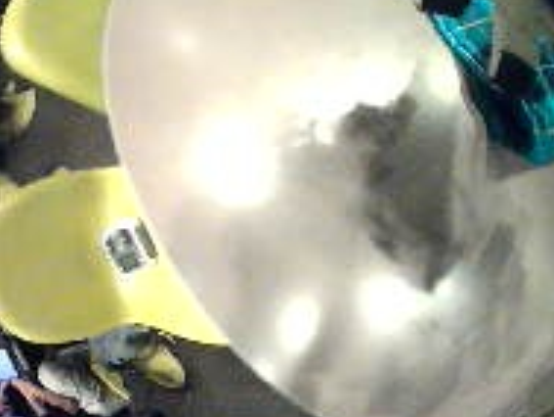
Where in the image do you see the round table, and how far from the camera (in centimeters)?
(294, 165), 12.7 centimeters

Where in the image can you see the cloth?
(523, 92)

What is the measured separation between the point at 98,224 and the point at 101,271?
149 mm

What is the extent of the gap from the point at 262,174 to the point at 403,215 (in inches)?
3.30

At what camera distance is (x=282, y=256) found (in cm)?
13.2

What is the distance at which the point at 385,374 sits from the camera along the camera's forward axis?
0.414 ft

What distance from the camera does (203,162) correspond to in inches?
5.36

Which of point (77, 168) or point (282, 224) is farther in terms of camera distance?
point (77, 168)

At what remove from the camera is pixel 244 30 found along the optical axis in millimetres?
123

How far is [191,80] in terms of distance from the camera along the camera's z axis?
0.132 metres

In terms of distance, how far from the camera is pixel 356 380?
0.130m

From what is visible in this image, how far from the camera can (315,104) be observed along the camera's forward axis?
121mm

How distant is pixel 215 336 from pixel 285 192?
1.716 feet

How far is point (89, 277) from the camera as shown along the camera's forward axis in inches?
18.82

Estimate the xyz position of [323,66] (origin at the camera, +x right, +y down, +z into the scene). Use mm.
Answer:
(30, -83, 118)

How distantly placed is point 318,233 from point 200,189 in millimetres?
79

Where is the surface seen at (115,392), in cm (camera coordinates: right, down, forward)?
(-76.0, 90.7, 65.8)

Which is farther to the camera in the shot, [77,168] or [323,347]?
[77,168]

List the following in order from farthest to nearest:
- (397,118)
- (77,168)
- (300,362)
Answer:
(77,168) → (300,362) → (397,118)
